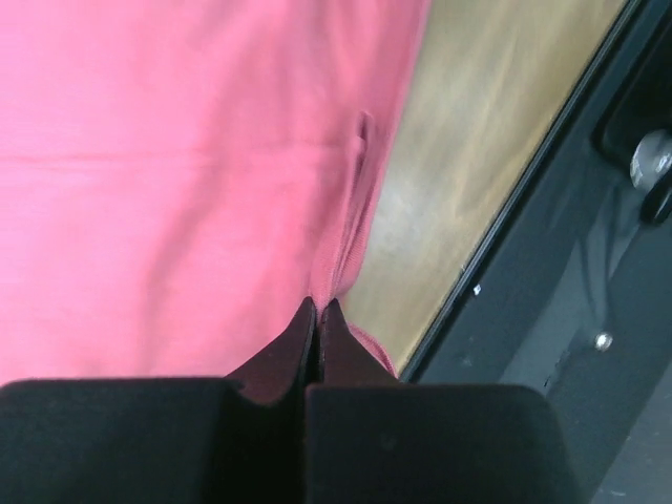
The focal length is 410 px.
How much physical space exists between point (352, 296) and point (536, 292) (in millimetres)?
98

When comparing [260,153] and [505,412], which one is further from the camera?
[260,153]

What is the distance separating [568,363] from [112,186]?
0.797 feet

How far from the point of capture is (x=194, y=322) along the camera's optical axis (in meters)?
0.19

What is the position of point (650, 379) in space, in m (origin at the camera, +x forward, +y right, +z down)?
(0.228, 0.175, 0.069)

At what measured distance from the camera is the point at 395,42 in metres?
0.20

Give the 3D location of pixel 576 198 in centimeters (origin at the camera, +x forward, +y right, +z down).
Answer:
(21.6, 12.6, -3.1)

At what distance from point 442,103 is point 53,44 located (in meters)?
0.17

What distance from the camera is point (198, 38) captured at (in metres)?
0.18

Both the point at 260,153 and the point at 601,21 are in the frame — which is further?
the point at 601,21

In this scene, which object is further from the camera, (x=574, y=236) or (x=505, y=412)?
(x=574, y=236)

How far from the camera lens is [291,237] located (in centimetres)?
19.3

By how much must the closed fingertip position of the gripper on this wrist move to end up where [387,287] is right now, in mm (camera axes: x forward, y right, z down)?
(53, 31, -4)

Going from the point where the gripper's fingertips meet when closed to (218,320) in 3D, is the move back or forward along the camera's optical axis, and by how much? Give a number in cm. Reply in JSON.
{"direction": "forward", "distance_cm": 4.1}

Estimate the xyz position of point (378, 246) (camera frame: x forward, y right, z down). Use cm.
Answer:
(20.0, 1.9, -0.5)

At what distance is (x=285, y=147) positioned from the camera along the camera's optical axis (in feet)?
0.63

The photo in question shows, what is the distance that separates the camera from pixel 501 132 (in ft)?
0.68

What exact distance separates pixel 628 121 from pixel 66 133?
0.906ft

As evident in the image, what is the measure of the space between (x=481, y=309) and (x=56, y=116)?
0.22 meters

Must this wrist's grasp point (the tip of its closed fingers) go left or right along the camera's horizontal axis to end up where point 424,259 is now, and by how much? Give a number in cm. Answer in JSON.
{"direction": "right", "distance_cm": 4.9}

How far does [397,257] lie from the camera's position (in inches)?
7.96

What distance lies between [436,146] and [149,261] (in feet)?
0.48

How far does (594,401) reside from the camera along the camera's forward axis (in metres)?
0.22

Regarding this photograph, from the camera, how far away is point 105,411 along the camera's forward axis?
33 millimetres

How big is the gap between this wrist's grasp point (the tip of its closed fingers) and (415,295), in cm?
7.1

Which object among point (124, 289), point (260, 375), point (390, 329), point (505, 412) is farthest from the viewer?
point (390, 329)

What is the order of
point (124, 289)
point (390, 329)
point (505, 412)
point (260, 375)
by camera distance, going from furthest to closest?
point (390, 329) → point (124, 289) → point (260, 375) → point (505, 412)
